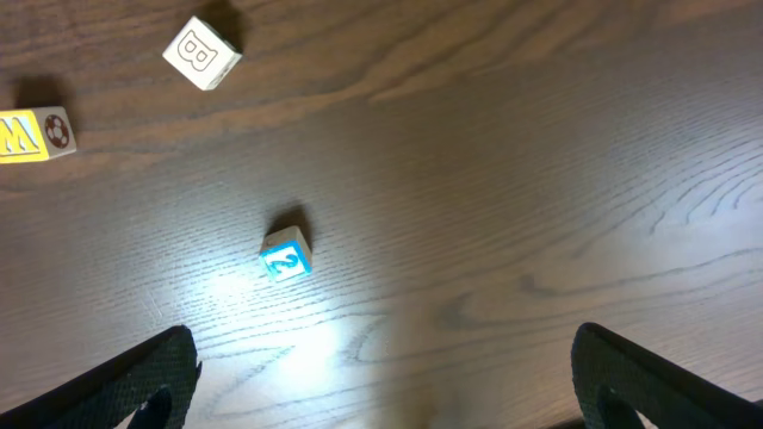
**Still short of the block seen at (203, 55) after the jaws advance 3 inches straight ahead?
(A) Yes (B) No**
(A)

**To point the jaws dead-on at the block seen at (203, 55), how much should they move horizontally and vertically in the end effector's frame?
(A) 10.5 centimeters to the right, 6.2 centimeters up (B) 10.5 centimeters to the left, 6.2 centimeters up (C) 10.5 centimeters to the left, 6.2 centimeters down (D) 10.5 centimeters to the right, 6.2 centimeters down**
(B)

